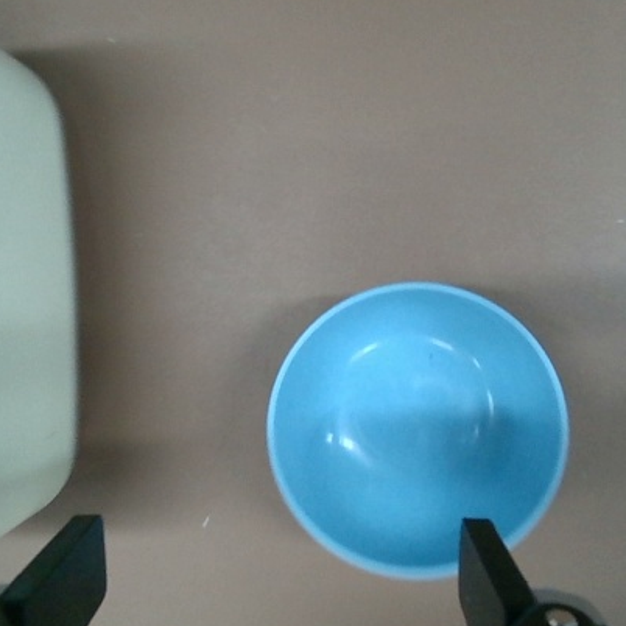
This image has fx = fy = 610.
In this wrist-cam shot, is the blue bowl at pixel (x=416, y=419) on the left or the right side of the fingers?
Right

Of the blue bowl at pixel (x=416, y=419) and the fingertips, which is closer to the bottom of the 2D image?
The fingertips

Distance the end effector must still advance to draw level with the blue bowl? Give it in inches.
6.1 inches

